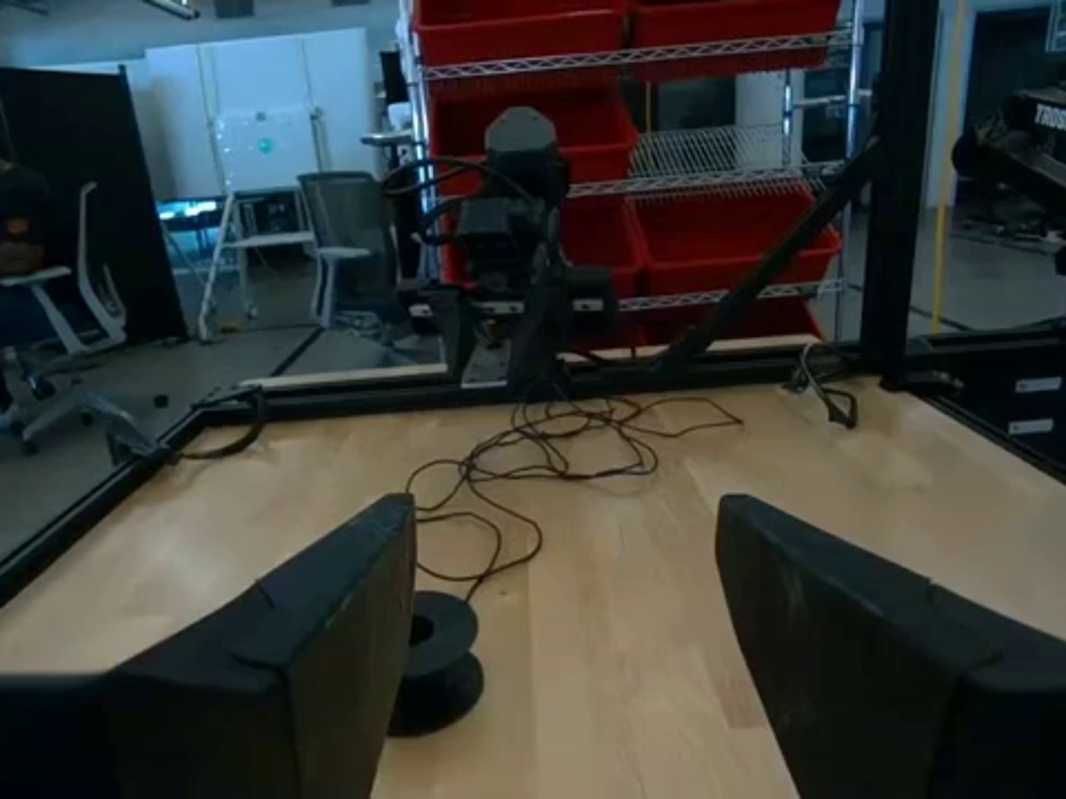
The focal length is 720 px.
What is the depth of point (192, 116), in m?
3.66
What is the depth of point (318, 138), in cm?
374.4
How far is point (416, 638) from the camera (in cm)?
35.7
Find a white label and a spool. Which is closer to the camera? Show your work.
White label: at (1042, 425), depth ≈ 69.5 cm
Spool: at (440, 691), depth ≈ 34.2 cm
Depths: 34.2 < 69.5
Answer: spool
